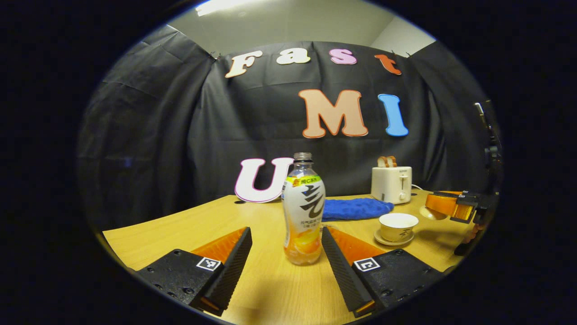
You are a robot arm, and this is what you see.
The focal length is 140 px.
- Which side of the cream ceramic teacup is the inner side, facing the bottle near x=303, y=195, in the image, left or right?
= left
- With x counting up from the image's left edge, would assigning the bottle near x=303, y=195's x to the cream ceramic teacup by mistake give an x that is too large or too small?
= too small
